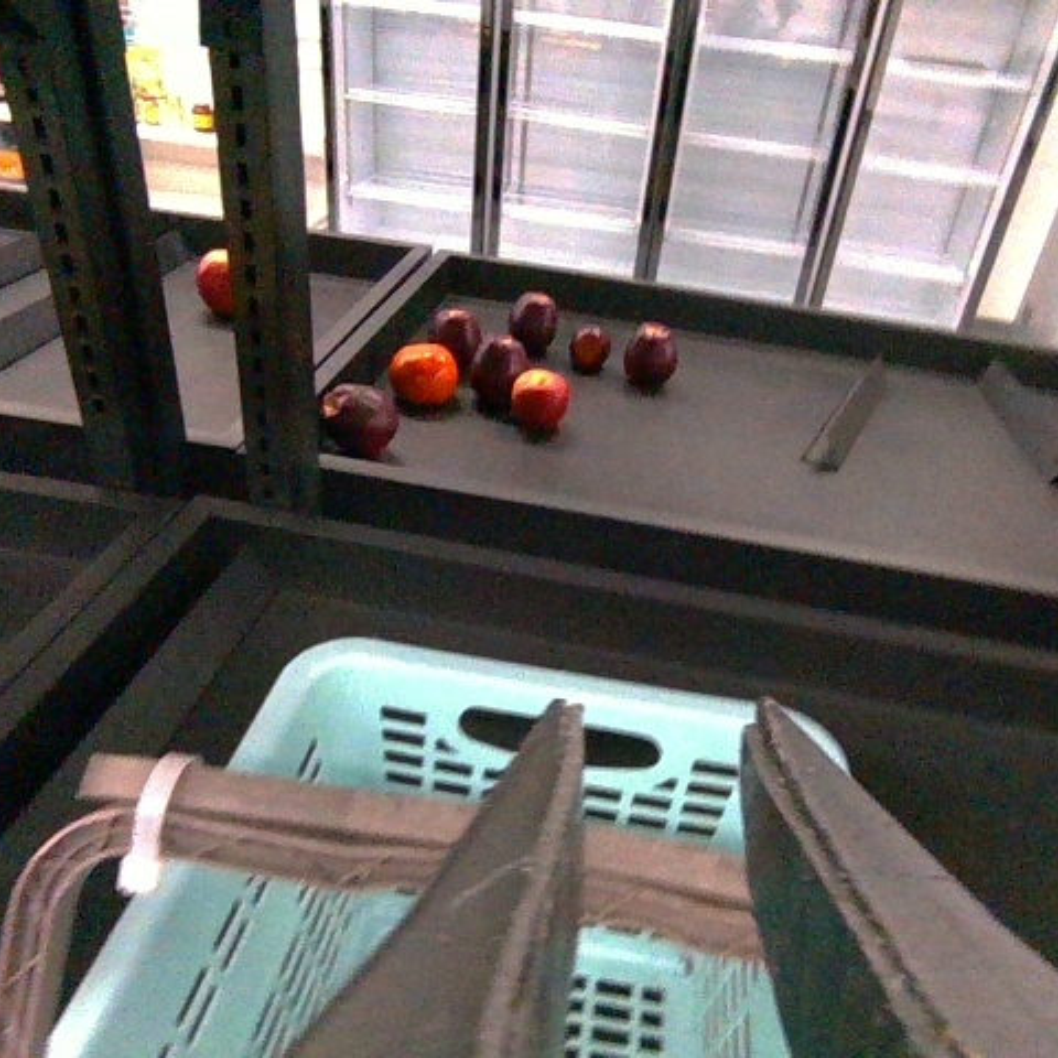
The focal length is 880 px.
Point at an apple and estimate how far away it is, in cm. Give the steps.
Pixel: (541, 391)
Endpoints: (541, 369), (541, 430)
Size in the image = 430 - 369 = 61 px
Real size ~ 7.8 cm
Distance from the camera = focal length * real size / size in the image = 880 * 7.8 / 61 = 112.5 cm
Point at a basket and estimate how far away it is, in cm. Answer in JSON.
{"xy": [221, 964], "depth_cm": 35.9}
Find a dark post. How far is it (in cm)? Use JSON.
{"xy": [252, 38], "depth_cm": 56.4}
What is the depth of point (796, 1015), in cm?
7.5
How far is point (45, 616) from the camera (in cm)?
66.4
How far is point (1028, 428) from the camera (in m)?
1.238
